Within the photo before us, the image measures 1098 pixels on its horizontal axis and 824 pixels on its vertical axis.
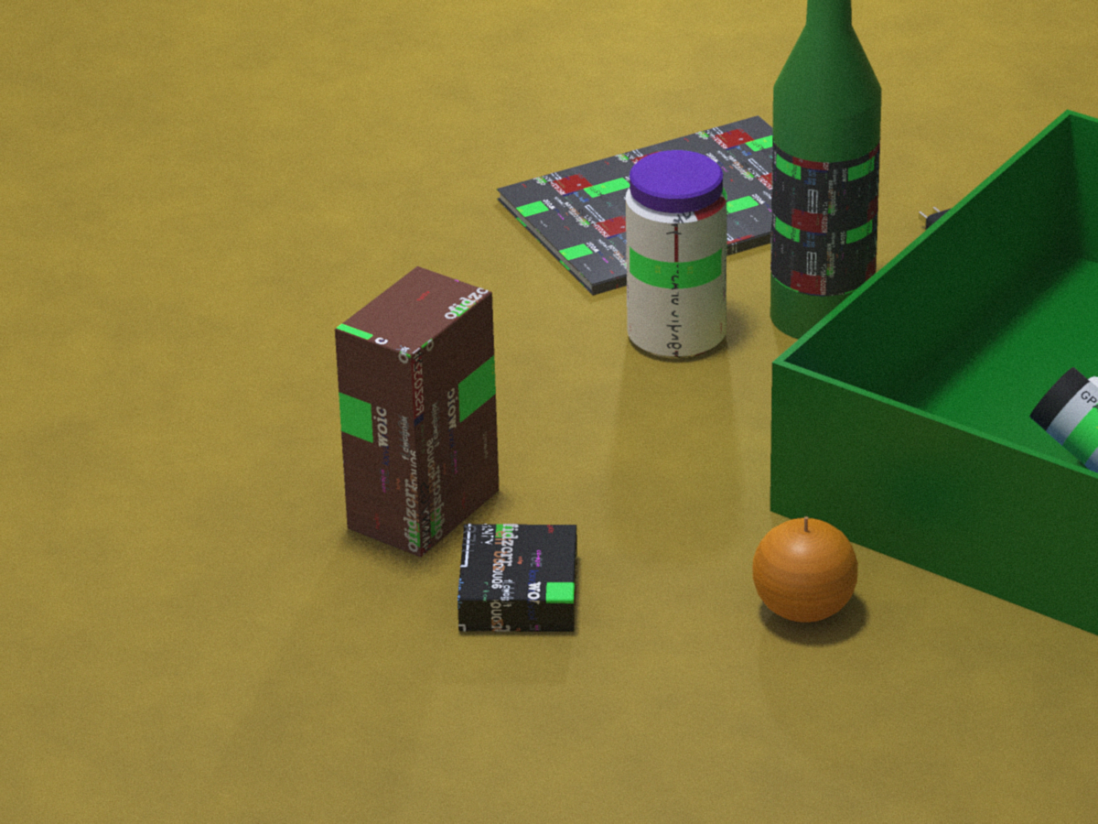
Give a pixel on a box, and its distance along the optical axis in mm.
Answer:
(418, 409), 2436 mm

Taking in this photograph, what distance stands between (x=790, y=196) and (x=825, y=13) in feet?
0.46

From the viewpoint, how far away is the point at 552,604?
2.42 metres

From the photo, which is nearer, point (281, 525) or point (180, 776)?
point (180, 776)

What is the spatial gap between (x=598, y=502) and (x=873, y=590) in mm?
206

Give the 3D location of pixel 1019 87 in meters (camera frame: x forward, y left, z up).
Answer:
(3.005, -0.376, 0.259)

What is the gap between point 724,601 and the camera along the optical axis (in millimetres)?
2450

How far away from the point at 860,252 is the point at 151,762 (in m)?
0.67

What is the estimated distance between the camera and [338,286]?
9.122 ft

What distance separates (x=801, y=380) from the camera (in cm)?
245.7

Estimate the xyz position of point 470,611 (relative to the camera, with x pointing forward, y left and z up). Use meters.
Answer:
(2.420, 0.050, -0.128)

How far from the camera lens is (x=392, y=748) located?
7.654 feet

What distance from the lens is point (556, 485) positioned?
2563mm

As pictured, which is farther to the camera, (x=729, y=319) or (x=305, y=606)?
(x=729, y=319)

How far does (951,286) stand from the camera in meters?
2.65

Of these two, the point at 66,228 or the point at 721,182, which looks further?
the point at 66,228

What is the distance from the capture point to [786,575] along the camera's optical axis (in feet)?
7.85

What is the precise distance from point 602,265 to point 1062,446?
0.43 meters
